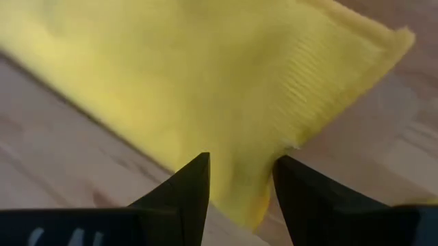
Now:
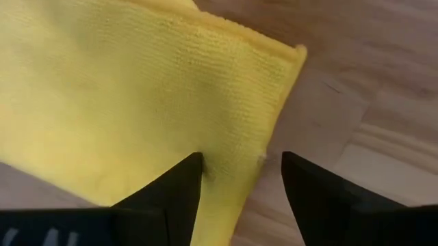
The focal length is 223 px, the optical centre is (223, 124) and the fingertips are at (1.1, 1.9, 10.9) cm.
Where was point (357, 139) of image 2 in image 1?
[406, 135]
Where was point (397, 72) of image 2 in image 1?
out of view
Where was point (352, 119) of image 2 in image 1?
[405, 117]
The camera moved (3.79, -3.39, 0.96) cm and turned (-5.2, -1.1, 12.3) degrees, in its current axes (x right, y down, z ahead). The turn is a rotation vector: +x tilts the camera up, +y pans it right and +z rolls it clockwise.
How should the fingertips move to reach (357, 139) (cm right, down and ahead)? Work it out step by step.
In image 1: (406, 135)
Lens distortion: small
Corrected for the turn = (406, 135) rotated by (5.2, 1.1, -12.3) degrees = (411, 74)
Disparity in y = 74 - 139 = -65 px
Pixels from centre = 74 - 124 = -50 px
Depth = (focal length * move down - pixels from centre * move ahead) / disparity = (223 * (-3.39) - (-50) * 0.96) / (-65) = (-755.97 - (-48)) / (-65) = -707.97 / (-65) = 10.9 cm
Right of the camera = (x - centre x) * depth / focal length = (357 - 223) * 10.9 / 223 = 6.5 cm
Down from the camera = (y - centre y) * depth / focal length = (139 - 124) * 10.9 / 223 = 0.7 cm
From the fingertips = (right, down, depth) - fingertips = (6.5, 0.7, 10.9) - (1.1, 1.9, 10.9) = (5.4, -1.2, 0.0) cm
Between the fingers? no
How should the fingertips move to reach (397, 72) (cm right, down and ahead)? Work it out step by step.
In image 1: out of view, so can't triangulate
Depth by eye ~ 9.1 cm
Right of the camera ~ 7.3 cm
Down from the camera ~ -2.2 cm
From the fingertips = (right, down, depth) - fingertips = (7.3, -2.2, 9.1) - (1.1, 1.9, 10.9) = (6.2, -4.1, -1.8) cm
Between the fingers? no
